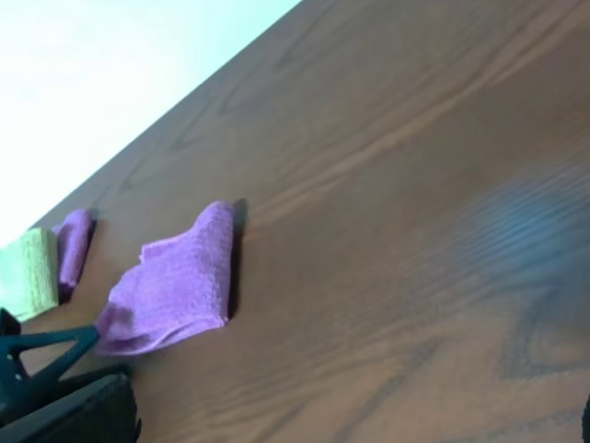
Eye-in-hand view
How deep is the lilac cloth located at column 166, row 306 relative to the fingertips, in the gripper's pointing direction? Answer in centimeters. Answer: 29.2
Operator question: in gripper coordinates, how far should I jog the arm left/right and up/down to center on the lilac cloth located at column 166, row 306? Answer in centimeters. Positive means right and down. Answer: [-17.8, 15.6]
